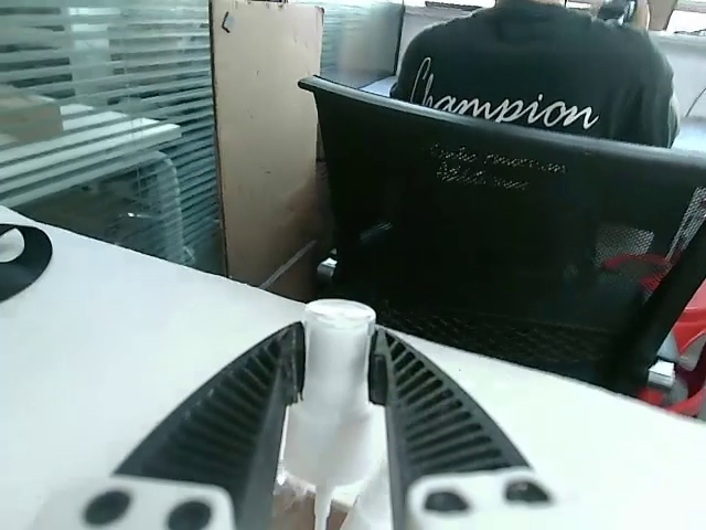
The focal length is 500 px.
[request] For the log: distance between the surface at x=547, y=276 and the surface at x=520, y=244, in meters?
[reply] 0.053 m
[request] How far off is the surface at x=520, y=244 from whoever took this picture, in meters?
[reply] 0.586 m
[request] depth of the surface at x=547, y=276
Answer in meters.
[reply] 0.597 m
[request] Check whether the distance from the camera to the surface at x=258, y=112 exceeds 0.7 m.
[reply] Yes
